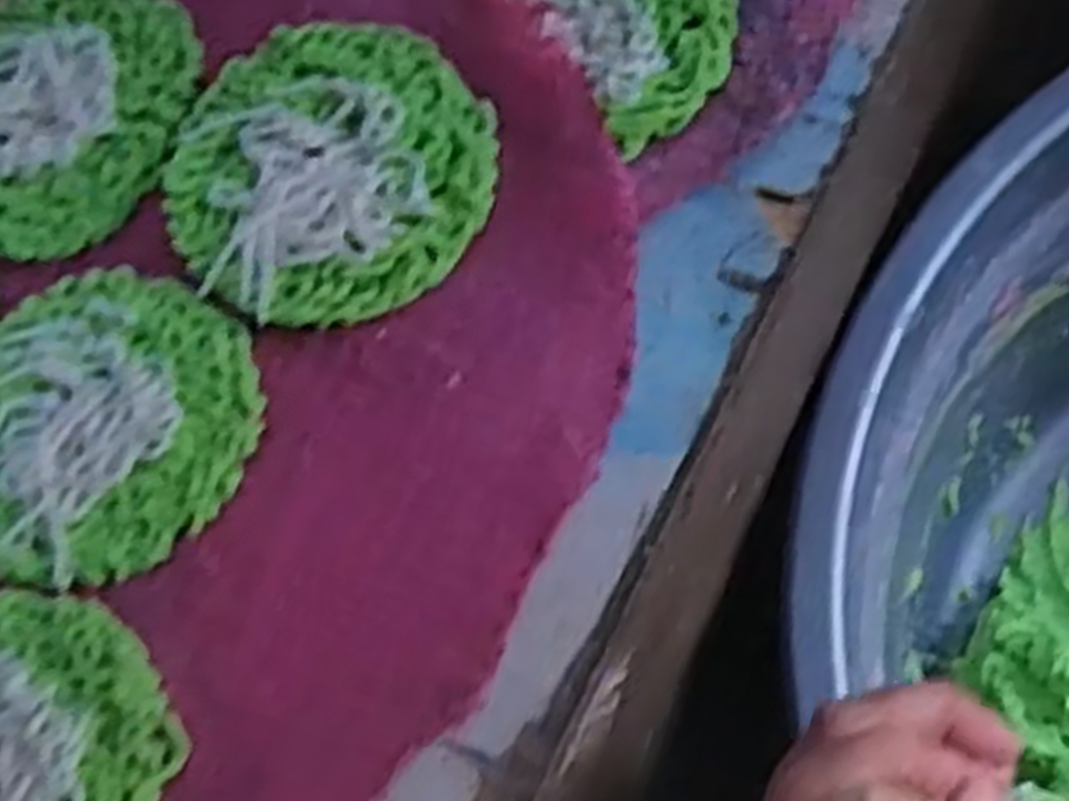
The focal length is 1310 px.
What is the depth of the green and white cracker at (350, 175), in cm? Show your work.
Opposite edges: (161, 175), (499, 175)
Real size ≈ 8.4 cm
Size in pixels = 499 − 161 = 338 px
Distance from the camera = focal length × real size ÷ size in pixels = 1310 × 8.4 ÷ 338 = 32.6 cm
